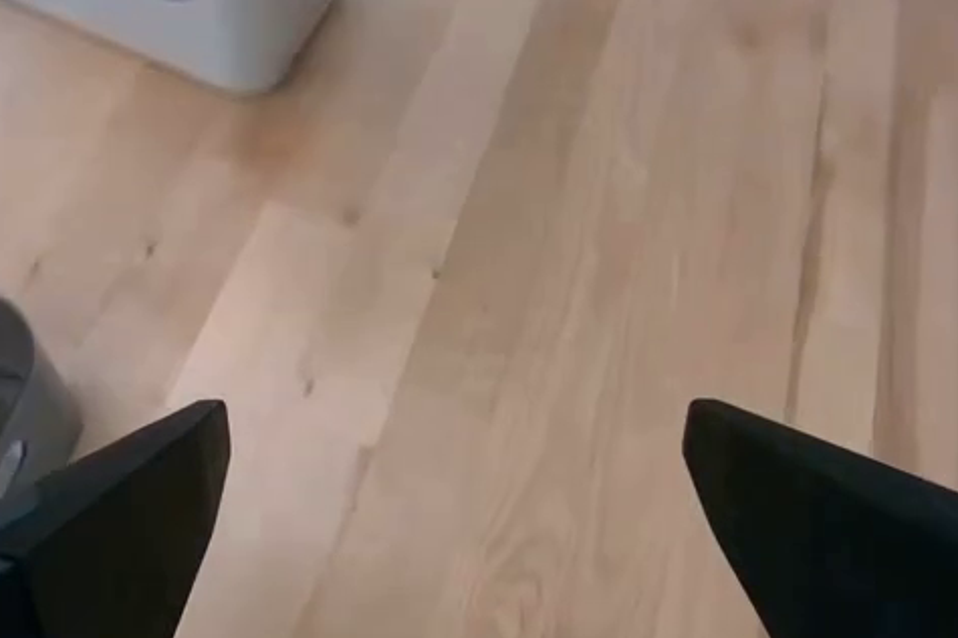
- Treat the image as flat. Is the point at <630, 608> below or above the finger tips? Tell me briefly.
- The point at <630, 608> appears below the finger tips in the image.
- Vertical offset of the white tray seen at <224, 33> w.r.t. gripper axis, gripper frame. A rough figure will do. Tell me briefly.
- Just 8 cm up.
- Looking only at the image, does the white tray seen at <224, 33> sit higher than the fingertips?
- Yes.
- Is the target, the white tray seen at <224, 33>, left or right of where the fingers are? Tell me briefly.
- Left.
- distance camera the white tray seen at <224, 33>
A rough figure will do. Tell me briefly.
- 31 cm.
